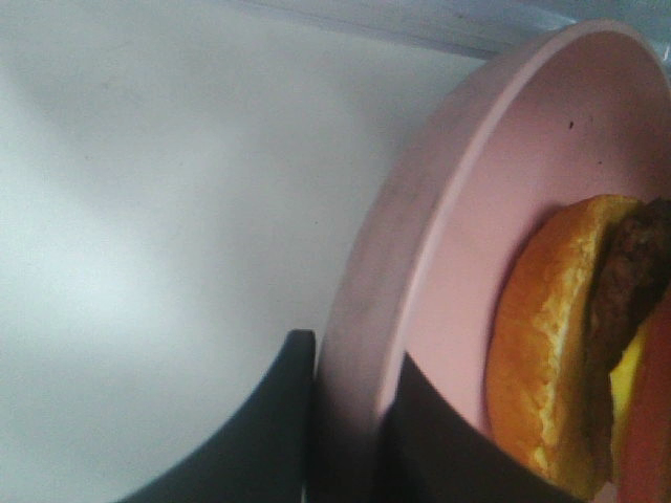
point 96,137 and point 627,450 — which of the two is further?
point 96,137

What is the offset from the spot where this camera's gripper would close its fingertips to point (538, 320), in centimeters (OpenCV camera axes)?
(6.1, -0.5, 3.8)

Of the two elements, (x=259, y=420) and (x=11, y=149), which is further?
(x=11, y=149)

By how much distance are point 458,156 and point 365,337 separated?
0.036m

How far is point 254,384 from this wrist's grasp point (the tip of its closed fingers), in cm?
11.8

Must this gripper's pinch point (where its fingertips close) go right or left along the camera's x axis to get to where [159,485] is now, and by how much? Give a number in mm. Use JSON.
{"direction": "left", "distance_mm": 21}

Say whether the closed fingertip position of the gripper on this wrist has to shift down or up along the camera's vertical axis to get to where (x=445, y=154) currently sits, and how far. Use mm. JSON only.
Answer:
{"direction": "up", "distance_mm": 46}

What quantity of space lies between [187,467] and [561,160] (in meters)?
0.156

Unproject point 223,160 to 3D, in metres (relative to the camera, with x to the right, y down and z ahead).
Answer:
(-0.043, -0.027, 0.202)

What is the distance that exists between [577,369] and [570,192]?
0.063 metres

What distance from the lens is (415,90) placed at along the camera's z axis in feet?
0.818

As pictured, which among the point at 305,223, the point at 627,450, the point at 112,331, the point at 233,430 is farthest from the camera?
the point at 305,223

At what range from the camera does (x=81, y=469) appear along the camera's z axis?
19.2 centimetres

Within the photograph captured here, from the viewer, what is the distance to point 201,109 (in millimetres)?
195

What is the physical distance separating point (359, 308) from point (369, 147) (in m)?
0.156

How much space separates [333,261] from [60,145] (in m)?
0.119

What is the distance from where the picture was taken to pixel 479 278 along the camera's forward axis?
0.546 ft

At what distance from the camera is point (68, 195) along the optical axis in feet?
0.572

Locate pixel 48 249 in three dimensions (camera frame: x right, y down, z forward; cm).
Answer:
(-9.4, 0.6, 17.4)

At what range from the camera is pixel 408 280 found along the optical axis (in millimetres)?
87

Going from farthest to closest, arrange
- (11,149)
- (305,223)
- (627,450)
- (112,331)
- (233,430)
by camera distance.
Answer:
(305,223)
(112,331)
(11,149)
(627,450)
(233,430)

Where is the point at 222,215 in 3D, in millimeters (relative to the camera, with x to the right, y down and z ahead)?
(-44, -6, 206)

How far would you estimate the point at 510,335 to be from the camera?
0.166 metres

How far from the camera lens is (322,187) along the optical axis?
0.229 meters

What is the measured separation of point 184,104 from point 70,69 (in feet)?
0.122

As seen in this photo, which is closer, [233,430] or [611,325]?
[233,430]

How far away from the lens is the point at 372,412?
85mm
